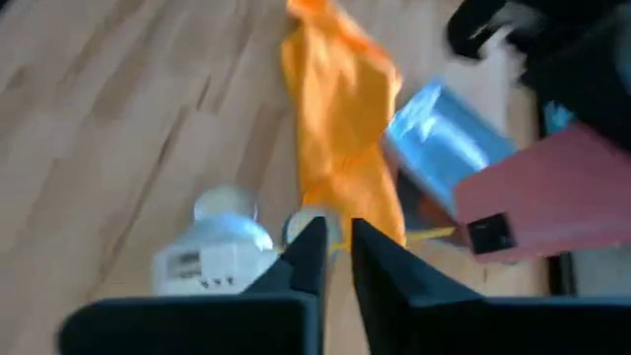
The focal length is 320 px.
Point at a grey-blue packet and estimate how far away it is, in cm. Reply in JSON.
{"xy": [444, 139], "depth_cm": 42.0}
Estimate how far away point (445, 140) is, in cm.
42.0
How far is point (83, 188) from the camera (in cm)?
32.6
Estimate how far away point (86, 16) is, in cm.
39.9
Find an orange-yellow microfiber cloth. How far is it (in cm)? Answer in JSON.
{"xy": [340, 109], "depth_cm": 40.4}
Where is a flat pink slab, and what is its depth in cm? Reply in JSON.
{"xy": [552, 192], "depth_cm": 21.0}
